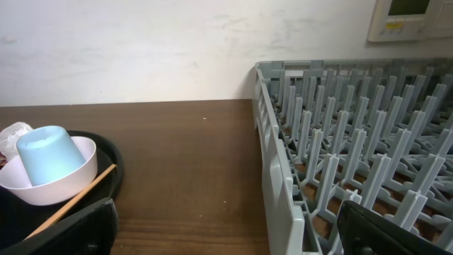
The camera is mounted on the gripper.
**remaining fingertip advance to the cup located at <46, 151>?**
around 20.3 cm

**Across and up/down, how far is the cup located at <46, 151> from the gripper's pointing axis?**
25.3 cm to the left, 9.5 cm down

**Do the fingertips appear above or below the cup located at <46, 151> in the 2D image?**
below

